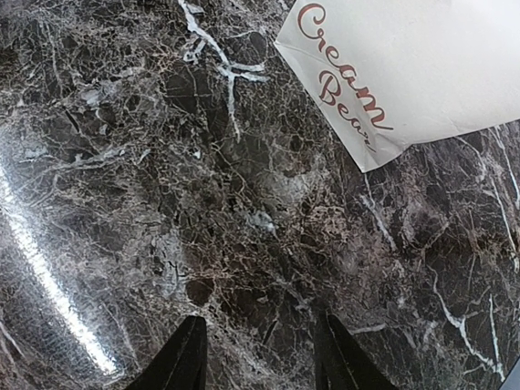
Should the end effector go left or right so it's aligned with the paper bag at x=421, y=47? Right.
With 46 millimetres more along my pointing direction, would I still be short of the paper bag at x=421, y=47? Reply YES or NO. YES.
